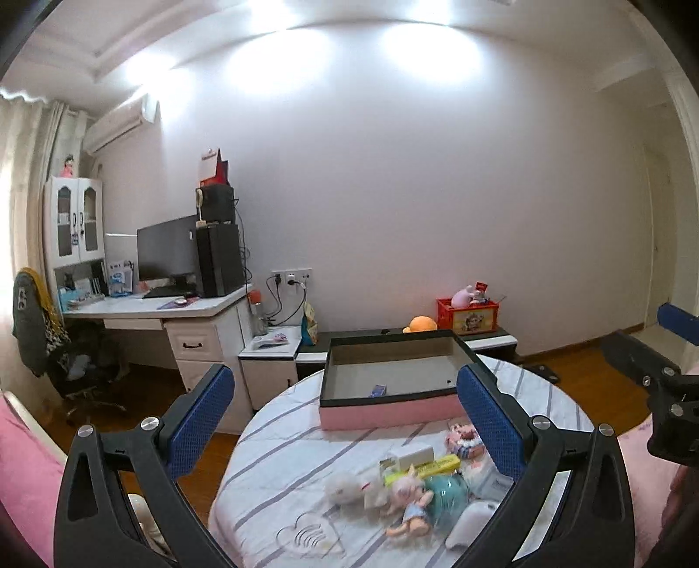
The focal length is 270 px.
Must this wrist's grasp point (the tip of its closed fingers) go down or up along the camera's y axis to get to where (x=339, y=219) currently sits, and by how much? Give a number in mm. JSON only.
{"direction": "up", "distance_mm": 418}

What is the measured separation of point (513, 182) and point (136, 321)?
7.651ft

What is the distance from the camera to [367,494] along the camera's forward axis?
0.209 metres

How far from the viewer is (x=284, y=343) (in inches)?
52.67

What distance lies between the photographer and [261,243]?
152.0 centimetres

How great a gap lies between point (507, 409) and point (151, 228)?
186.3 cm

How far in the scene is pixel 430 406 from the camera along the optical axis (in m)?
0.353

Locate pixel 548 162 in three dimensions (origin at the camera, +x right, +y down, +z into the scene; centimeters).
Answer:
(144.3, -88.1, 132.5)

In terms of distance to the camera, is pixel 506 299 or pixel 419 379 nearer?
pixel 419 379

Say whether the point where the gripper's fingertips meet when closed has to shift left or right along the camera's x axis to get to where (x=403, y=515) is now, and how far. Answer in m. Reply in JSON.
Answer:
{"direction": "right", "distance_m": 0.063}

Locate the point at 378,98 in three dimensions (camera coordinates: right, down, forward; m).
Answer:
(0.213, -1.140, 1.320)

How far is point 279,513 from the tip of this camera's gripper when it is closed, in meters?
0.238

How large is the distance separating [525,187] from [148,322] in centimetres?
233.0

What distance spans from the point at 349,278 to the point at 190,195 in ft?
3.846

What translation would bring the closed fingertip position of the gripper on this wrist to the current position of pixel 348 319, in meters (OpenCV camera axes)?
(0.034, 0.154, 1.456)

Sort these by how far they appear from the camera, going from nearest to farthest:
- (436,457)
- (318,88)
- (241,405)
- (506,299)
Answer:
(436,457), (241,405), (318,88), (506,299)

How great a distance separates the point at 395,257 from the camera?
150.6 centimetres

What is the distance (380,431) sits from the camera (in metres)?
0.355

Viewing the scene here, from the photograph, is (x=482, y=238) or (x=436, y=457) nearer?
(x=436, y=457)

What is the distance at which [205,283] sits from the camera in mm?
1224

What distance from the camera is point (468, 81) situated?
4.098ft

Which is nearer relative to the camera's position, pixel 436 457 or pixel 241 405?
pixel 436 457

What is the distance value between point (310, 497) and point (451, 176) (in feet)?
5.301

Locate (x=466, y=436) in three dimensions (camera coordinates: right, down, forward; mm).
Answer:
(165, 198, 291)

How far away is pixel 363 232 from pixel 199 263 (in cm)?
89.1

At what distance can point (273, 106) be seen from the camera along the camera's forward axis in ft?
4.432

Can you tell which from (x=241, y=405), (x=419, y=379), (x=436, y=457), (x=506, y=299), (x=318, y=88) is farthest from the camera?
(x=506, y=299)
